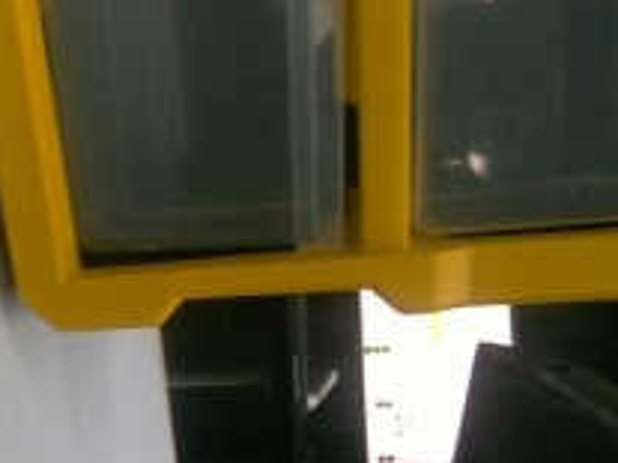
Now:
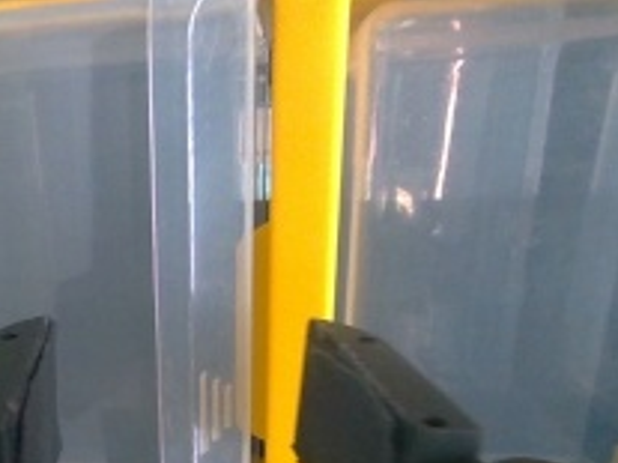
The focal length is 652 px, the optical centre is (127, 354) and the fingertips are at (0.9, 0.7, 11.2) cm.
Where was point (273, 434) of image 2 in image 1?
[365, 96]
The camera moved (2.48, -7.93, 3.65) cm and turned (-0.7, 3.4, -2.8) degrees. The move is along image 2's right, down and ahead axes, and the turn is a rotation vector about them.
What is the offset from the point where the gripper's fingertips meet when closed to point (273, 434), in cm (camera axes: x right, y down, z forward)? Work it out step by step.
Same point in image 1: (365, 96)
Lens distortion: small
With the camera's turn undone = (365, 96) rotated by (0.7, -3.4, 2.8) degrees = (335, 103)
Disparity in y = 103 − 434 = -331 px
Pixels from centre = 103 − 354 = -251 px
Depth = (focal length × move down − pixels from centre × move ahead) ÷ disparity = (652 × (-7.93) − (-251) × 3.65) ÷ (-331) = (-5170.36 − (-916.15)) ÷ (-331) = -4254.21 ÷ (-331) = 12.9 cm
Right of the camera = (x − centre x) × depth ÷ focal length = (273 − 127) × 12.9 ÷ 652 = 2.9 cm
Down from the camera = (y − centre y) × depth ÷ focal length = (434 − 354) × 12.9 ÷ 652 = 1.6 cm
From the fingertips = (right, down, depth) − fingertips = (2.9, 1.6, 12.9) − (0.9, 0.7, 11.2) = (2.0, 0.9, 1.7) cm
Between the fingers? maybe
